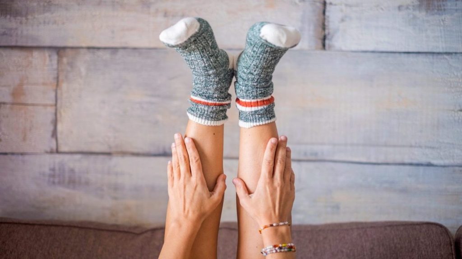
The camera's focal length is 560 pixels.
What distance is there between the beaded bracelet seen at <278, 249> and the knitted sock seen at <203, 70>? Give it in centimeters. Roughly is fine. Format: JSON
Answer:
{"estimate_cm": 37}
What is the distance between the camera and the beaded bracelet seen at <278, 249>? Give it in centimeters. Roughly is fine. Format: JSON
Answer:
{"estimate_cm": 106}
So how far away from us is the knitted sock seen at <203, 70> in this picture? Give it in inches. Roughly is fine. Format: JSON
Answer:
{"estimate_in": 42}
